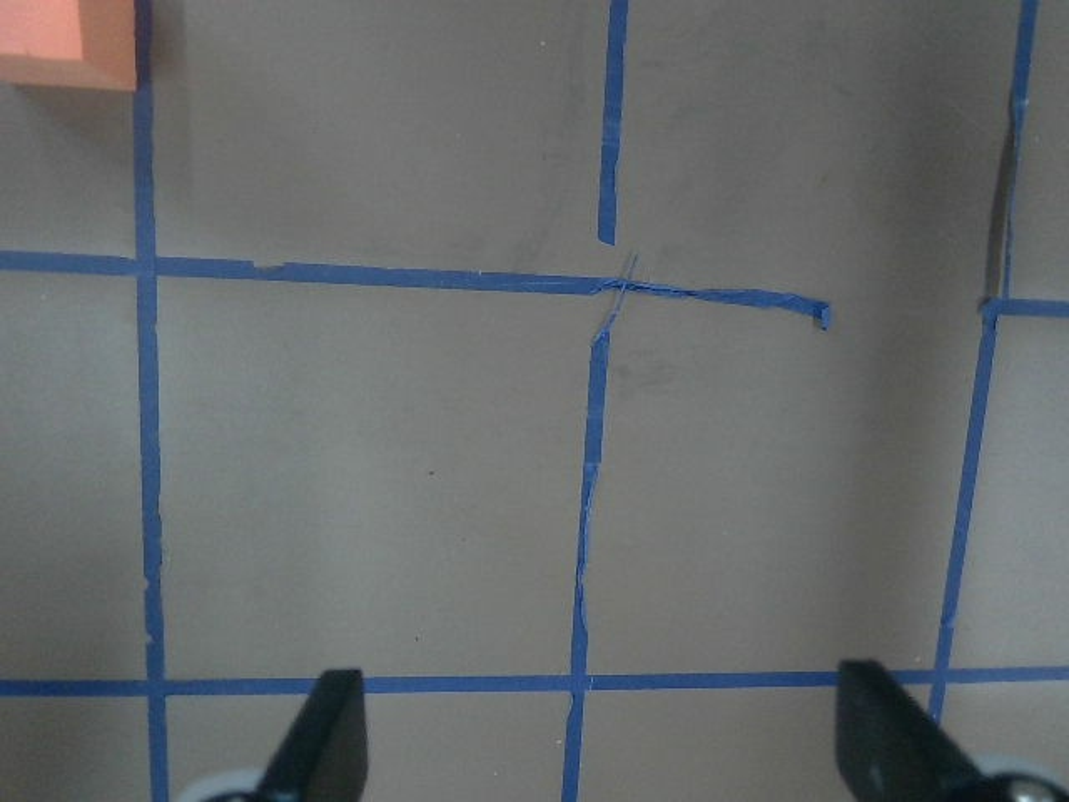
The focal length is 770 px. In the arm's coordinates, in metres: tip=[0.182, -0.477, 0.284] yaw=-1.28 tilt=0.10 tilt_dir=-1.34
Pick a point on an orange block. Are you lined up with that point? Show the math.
Orange block: pixel (57, 42)
Going straight down, the gripper lands at: (508, 452)
Gap right in the picture ≈ -0.199 m
Gap up in the picture ≈ 0.203 m
Picture right, in the arm's axes = (cos(yaw), sin(yaw)) = (cos(-1.28), sin(-1.28)) = (0.287, -0.958)
Picture up, in the arm's axes = (-sin(yaw), cos(yaw)) = (0.958, 0.287)
Move = gap right × picture right + gap up × picture up = -0.199 × (0.287, -0.958) + 0.203 × (0.958, 0.287) = (0.137, 0.249) m
New position = tip + move = (0.182, -0.477) + (0.137, 0.249) = (0.319, -0.228) m
Distance to move = √(0.137² + 0.249²) = 0.284 m
Lined up (within 0.02 m)? 0.284 ≥ 0.02, so no
